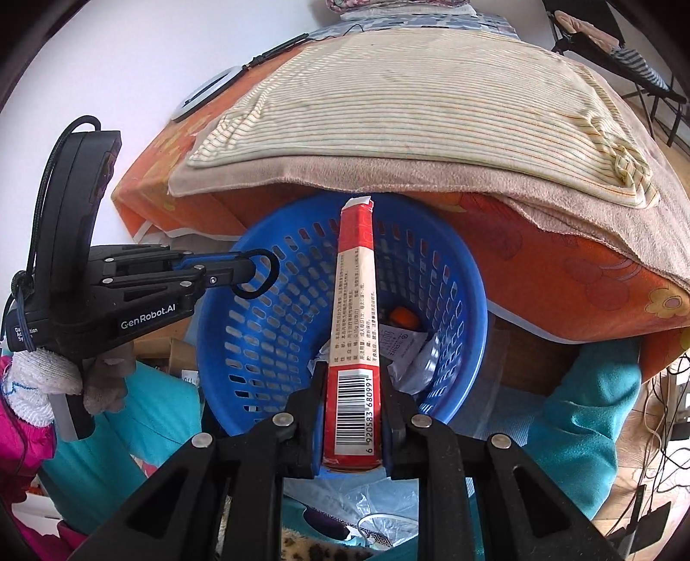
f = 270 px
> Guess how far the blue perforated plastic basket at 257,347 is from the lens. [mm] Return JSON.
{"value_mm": 300}
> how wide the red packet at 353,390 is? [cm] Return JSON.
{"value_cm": 1.9}
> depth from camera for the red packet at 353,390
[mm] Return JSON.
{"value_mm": 90}
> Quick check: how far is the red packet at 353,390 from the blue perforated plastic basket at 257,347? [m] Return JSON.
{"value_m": 0.238}
